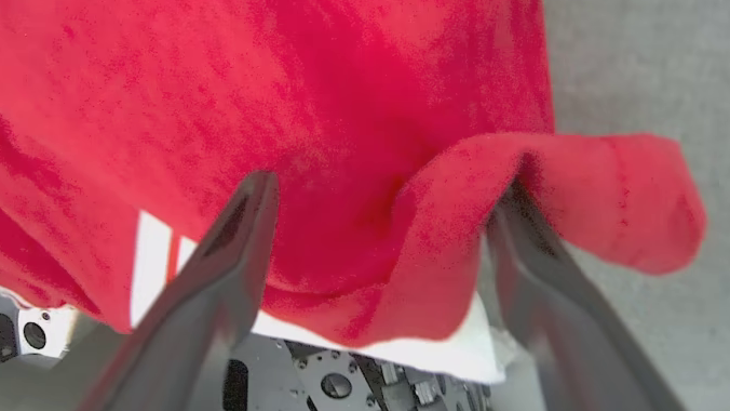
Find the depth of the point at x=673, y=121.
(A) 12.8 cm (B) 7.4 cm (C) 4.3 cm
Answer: A
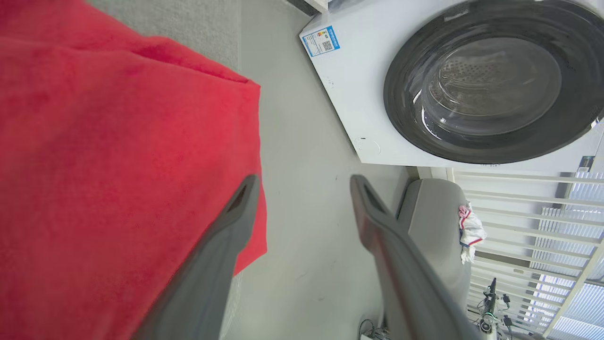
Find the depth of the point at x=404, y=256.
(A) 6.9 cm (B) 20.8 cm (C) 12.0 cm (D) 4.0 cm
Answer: A
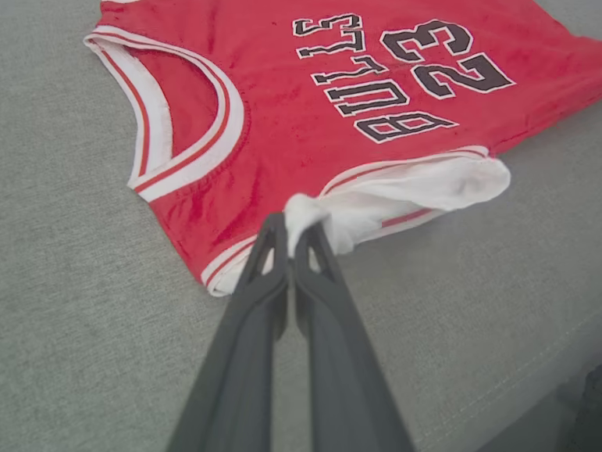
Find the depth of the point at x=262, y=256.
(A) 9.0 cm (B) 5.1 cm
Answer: A
